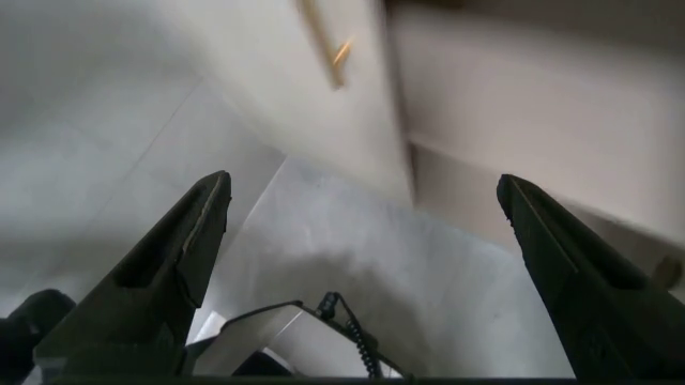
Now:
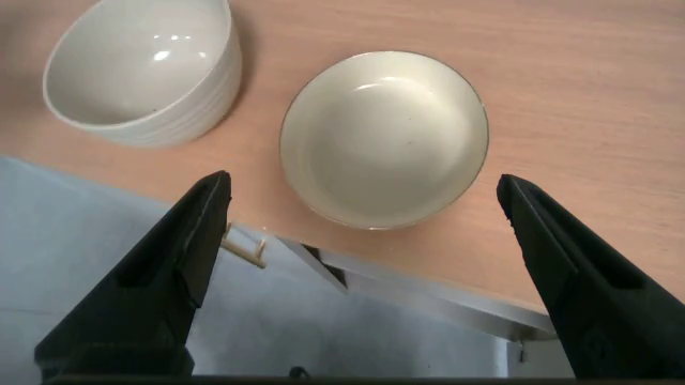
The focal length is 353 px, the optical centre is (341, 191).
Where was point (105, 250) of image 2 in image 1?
[189, 73]
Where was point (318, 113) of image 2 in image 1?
out of view
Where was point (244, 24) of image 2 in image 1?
out of view
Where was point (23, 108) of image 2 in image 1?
out of view
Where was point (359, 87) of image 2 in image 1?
out of view
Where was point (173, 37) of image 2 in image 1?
out of view
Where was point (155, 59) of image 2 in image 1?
out of view
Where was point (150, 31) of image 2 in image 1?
out of view
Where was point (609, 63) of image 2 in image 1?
out of view
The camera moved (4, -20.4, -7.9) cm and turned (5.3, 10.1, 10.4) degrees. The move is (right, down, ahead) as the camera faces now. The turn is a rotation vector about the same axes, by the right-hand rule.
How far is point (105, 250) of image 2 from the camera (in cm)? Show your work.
Match in image 1: (189, 73)
Lens distortion: small
Without the rotation = (189, 73) rotated by (-5.3, -10.1, -10.4) degrees = (95, 135)
Parallax in y = 135 - 250 = -115 px
Pixels from centre = 135 - 191 = -56 px
Depth = (focal length * move down - pixels from centre * move ahead) / parallax = (353 * (-20.4) - (-56) * (-7.9)) / (-115) = (-7201.2 - 442.4) / (-115) = -7643.6 / (-115) = 66.5 cm
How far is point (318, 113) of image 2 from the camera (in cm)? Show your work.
Match in image 1: out of view, so can't triangulate
Depth by eye: about 29.8 cm
